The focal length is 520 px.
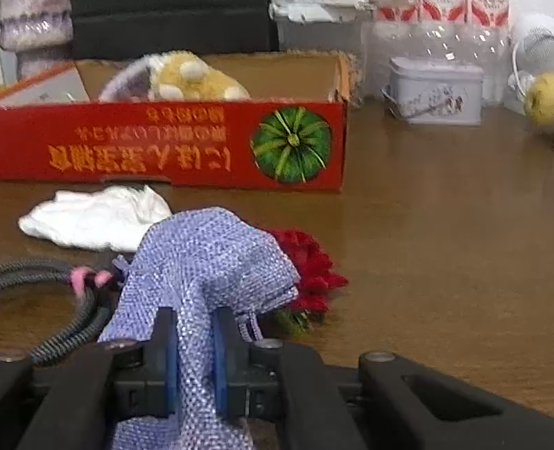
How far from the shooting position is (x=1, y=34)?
58.1cm

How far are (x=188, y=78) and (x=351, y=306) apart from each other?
29.1 cm

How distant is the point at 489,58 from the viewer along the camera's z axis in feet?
1.97

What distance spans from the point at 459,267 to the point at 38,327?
0.763 ft

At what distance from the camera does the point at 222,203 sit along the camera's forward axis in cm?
37.0

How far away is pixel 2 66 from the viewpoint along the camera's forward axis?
2.147 ft

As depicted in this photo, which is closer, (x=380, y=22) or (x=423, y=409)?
(x=423, y=409)

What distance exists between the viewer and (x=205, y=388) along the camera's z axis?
123 millimetres

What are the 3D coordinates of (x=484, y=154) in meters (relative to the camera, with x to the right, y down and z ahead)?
(0.199, -0.063, 0.461)

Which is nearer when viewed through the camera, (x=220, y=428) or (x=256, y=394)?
(x=256, y=394)

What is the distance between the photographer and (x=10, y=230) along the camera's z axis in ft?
1.08

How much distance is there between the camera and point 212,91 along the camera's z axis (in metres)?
0.47

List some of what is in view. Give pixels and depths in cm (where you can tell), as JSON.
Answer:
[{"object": "lilac knit pouch", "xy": [206, 260], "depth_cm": 15.9}, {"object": "wooden table", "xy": [505, 288], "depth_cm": 27.0}, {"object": "red flower", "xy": [307, 260]}, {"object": "coiled braided cable", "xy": [26, 308]}]

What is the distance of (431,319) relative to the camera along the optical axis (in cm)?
24.7

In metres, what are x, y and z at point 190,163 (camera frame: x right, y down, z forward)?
(-0.065, -0.047, 0.385)

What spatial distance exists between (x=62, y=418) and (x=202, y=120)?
0.32 metres

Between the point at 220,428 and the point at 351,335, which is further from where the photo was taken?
the point at 351,335

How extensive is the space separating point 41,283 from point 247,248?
145 mm
